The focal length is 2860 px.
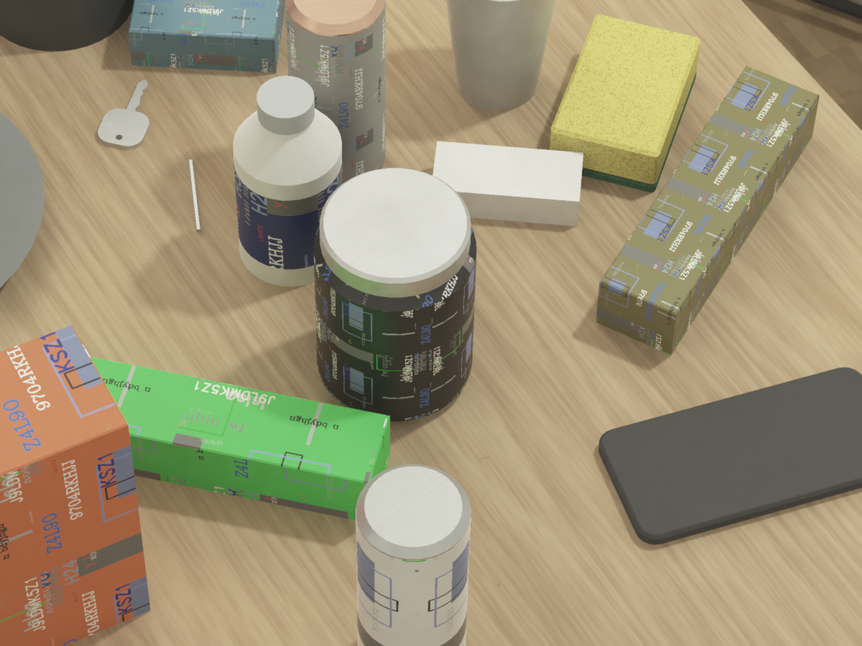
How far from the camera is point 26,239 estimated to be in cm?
156.0

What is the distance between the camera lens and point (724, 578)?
4.756ft

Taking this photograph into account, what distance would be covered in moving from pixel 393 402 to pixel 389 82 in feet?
0.818

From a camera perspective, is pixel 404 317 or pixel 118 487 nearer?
pixel 118 487

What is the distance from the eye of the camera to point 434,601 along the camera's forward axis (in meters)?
1.330

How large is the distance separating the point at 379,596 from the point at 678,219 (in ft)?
1.067

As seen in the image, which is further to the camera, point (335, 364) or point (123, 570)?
point (335, 364)

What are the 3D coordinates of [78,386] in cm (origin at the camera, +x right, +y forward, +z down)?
(-16.3, 132.1, 2.9)

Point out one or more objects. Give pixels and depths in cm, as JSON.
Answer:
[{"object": "box", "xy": [248, 439], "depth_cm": 145.4}, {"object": "can", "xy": [343, 72], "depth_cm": 152.5}]

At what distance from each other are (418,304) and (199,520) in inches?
6.40

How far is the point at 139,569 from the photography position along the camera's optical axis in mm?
1401

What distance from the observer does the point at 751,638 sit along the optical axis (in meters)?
1.427

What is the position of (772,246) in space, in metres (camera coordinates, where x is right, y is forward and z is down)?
(0.189, 1.585, -0.042)

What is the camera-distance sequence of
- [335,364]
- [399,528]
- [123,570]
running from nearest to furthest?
[399,528] → [123,570] → [335,364]

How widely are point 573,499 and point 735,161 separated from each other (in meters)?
0.225

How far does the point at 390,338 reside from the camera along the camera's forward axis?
4.740 ft

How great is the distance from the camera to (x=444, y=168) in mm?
1590

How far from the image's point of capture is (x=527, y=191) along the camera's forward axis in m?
1.580
